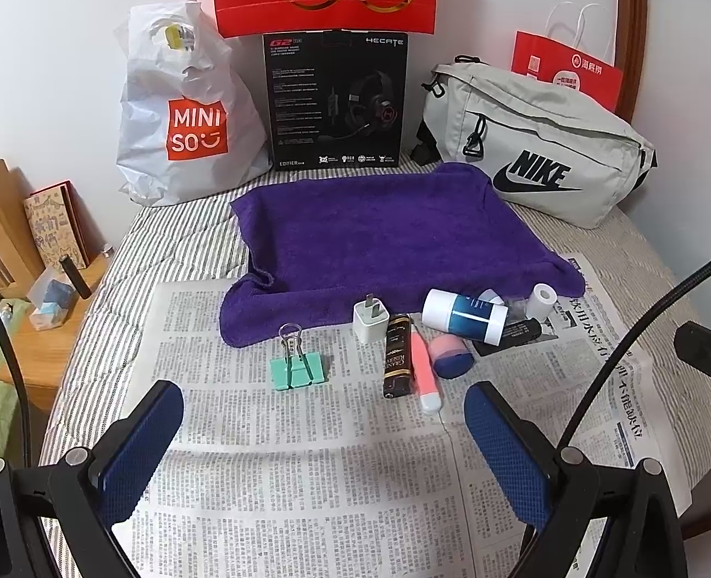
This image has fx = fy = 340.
How far do you reckon the white charger plug at (370, 321) is from the wooden bedside stand at (51, 339)?
A) 0.222 meters B) 0.377 meters C) 0.638 meters
C
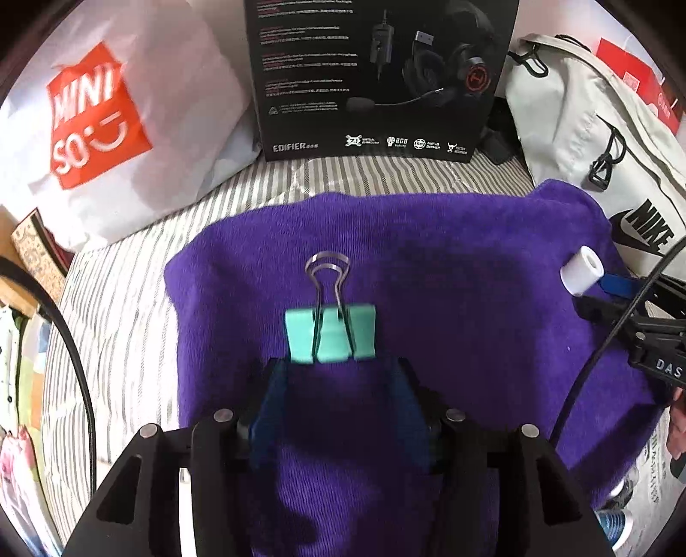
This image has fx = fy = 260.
How far do you reckon the green binder clip at (329, 332) is from the purple towel at (450, 279)?
A) 0.176 meters B) 0.083 meters
B
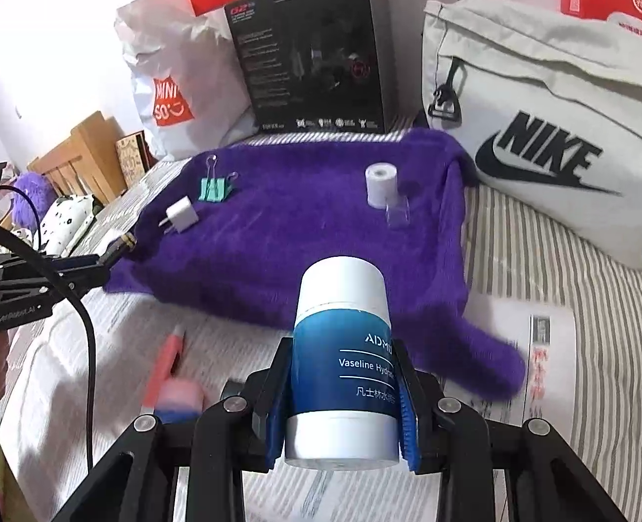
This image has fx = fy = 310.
How far do you reckon the point at (504, 494) is from the newspaper at (337, 502)?
A) 0.386 meters B) 0.092 meters C) 0.189 meters D) 0.790 meters
B
